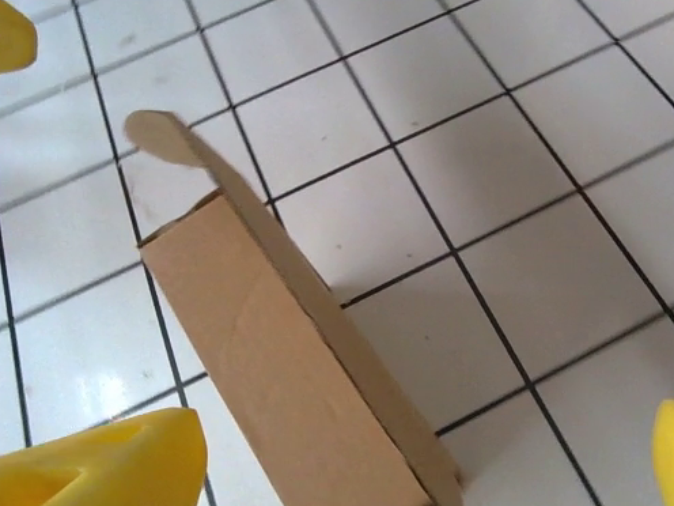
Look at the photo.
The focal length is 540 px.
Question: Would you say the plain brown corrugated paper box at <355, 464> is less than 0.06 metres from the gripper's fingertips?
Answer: no

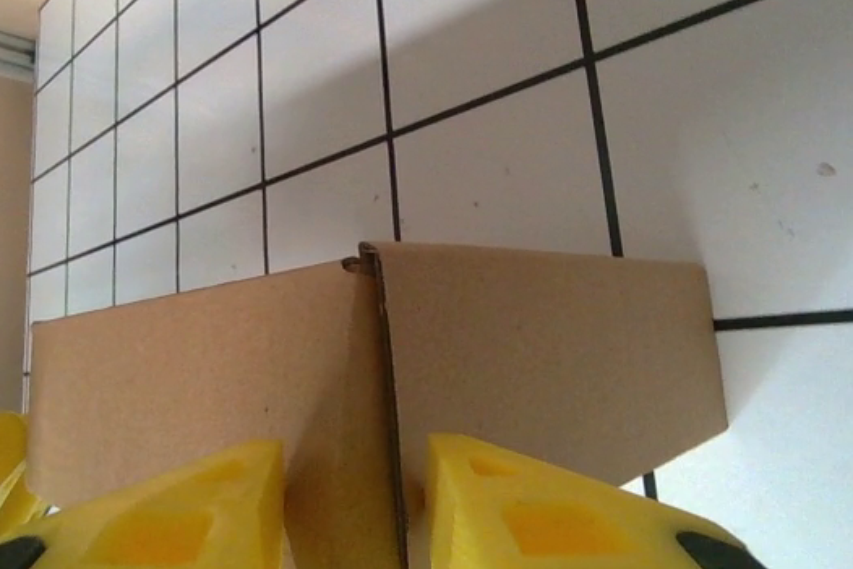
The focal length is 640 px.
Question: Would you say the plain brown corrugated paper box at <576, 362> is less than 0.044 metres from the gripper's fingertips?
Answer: no

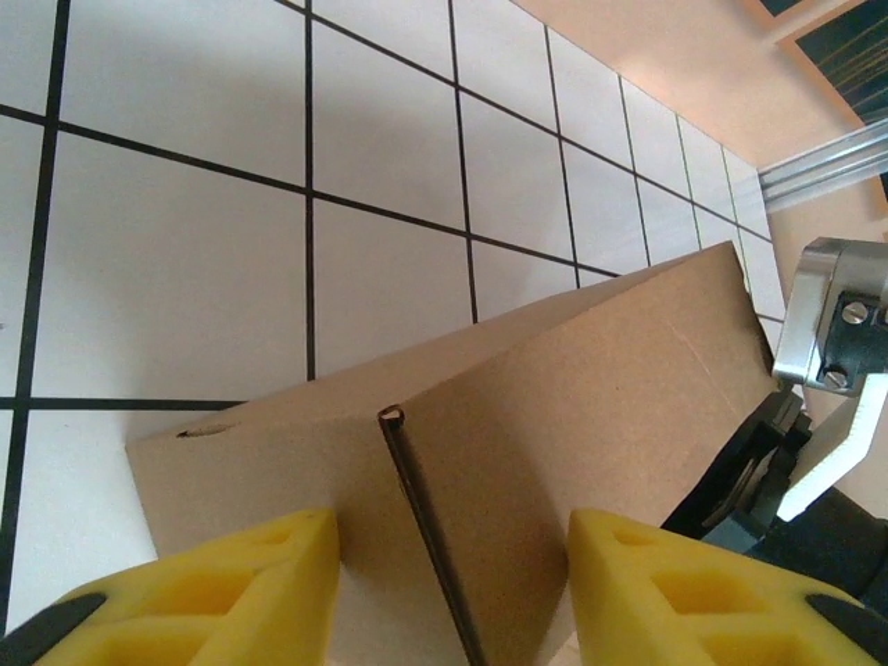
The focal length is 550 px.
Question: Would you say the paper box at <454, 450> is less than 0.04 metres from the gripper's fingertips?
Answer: yes

